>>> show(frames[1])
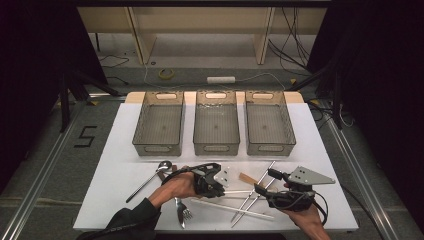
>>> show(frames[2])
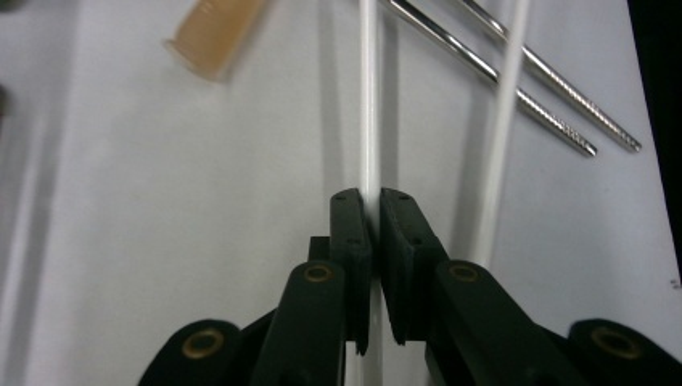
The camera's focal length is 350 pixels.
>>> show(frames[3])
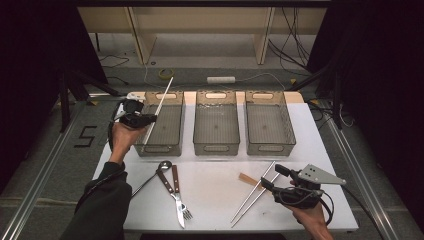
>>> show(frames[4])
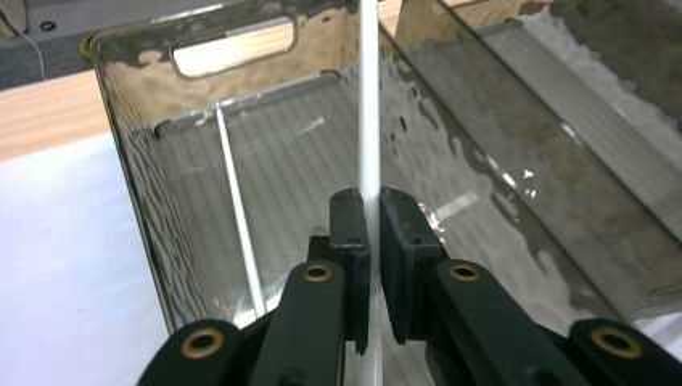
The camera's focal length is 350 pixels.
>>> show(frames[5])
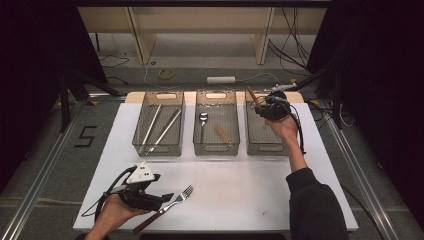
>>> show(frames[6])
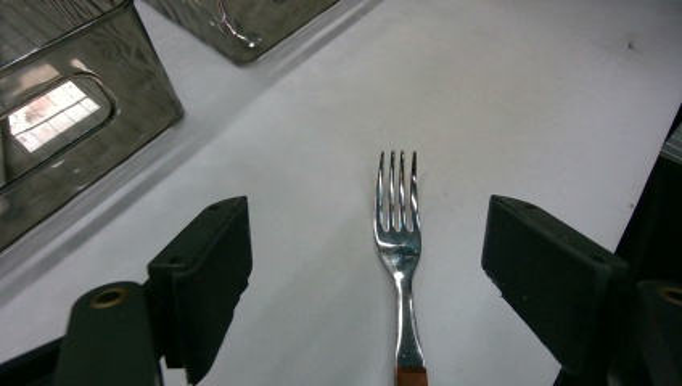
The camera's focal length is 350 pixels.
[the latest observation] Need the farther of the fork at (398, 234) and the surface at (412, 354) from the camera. the fork at (398, 234)
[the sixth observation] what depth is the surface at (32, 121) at about 147 mm
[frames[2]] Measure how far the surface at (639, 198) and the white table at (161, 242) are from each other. about 169 mm
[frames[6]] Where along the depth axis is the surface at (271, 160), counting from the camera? about 205 mm
